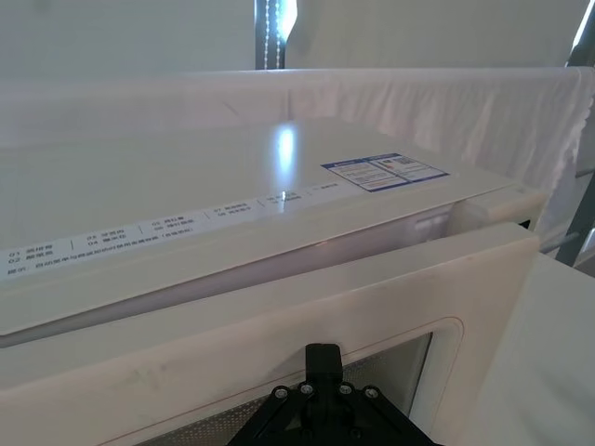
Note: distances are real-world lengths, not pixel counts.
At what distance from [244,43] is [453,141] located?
1.547 feet

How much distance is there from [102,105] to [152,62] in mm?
253

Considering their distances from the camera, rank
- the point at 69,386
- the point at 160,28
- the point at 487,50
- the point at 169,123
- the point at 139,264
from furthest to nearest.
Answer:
the point at 487,50 > the point at 160,28 > the point at 169,123 > the point at 139,264 > the point at 69,386

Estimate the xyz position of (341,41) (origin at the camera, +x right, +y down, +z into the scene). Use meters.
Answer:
(0.090, -0.398, 0.804)

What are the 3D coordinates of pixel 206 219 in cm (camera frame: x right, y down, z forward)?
(-5.7, -0.2, 22.6)

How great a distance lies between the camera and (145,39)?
1.970 feet

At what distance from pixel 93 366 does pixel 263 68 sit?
690 millimetres

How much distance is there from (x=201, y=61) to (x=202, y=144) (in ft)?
1.219

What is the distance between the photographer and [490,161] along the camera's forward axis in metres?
0.893

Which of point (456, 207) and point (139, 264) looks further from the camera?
point (456, 207)

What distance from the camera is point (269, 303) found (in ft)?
0.531

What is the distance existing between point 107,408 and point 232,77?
1.433 ft

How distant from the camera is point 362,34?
32.46 inches

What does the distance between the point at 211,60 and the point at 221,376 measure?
64.3cm

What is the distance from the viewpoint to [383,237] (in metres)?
0.242

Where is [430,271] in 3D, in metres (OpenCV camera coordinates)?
(0.065, 0.024, 0.183)

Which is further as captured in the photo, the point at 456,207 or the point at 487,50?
the point at 487,50

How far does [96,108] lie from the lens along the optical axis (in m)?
0.409

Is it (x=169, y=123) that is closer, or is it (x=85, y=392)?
(x=85, y=392)

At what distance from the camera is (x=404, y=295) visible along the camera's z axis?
7.13 inches

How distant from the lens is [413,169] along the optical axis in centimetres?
32.6

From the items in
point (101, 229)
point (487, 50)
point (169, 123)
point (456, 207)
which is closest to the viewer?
point (101, 229)

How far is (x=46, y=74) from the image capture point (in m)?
0.549
